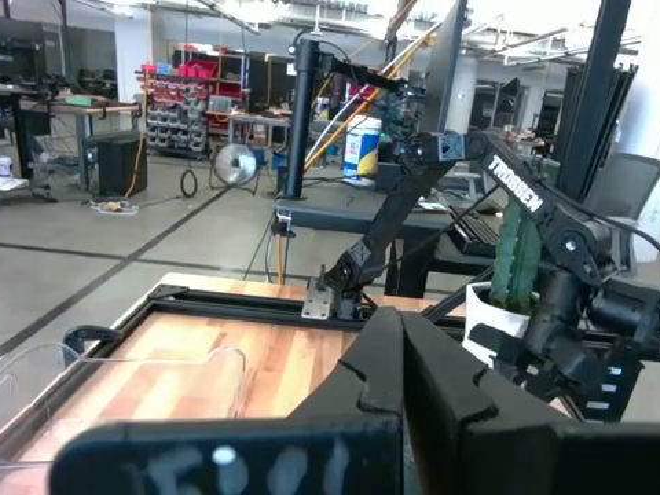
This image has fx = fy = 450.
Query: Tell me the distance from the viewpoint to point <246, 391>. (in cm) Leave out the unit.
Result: 63.3
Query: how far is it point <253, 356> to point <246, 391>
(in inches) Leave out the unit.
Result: 3.2
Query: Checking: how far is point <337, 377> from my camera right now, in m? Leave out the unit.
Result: 0.071
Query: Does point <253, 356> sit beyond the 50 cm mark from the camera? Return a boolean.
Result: True
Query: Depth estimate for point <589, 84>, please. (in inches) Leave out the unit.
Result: 23.7
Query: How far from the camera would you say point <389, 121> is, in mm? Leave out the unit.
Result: 1221
